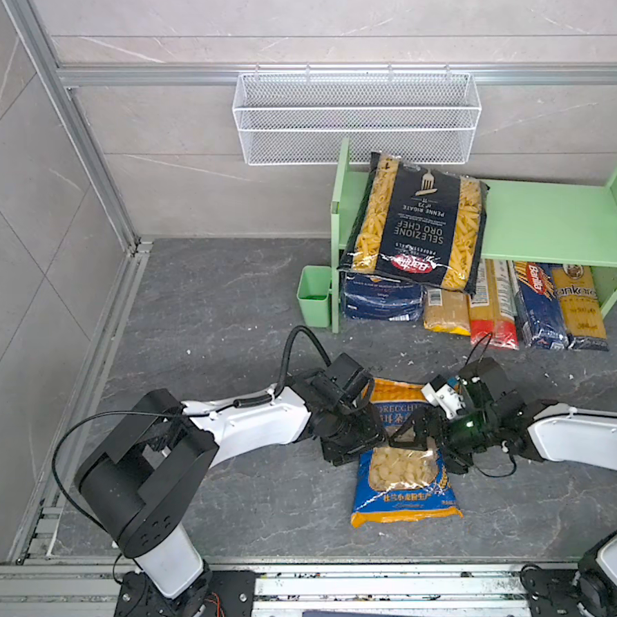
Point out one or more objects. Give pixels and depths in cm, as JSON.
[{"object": "white wire mesh basket", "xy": [290, 128], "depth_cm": 89.7}, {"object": "small green cup", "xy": [314, 287], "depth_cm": 108.9}]
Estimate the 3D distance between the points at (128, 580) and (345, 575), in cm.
32.8
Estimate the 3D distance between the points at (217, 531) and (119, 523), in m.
0.415
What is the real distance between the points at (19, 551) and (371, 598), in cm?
58.6
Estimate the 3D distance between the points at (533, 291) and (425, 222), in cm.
26.7
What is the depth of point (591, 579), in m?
0.659
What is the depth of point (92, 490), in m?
0.468
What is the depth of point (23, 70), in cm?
87.1
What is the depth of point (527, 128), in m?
1.035
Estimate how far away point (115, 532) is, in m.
0.446
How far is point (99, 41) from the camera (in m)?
0.903
